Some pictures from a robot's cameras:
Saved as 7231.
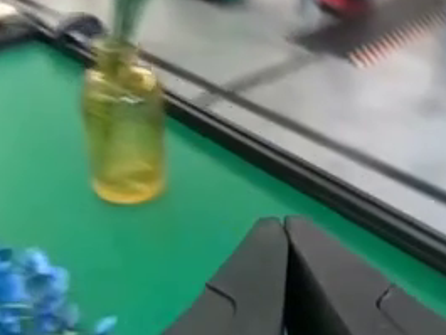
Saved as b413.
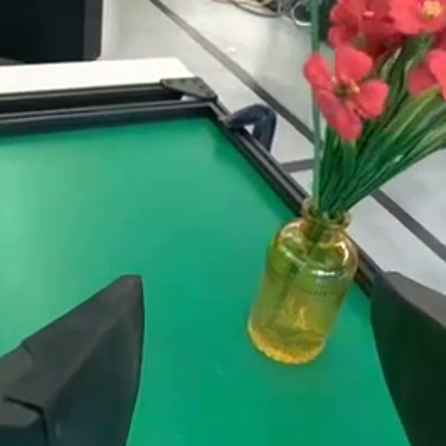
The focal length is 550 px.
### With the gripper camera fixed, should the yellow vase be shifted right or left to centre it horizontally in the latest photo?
left

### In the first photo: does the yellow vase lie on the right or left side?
left

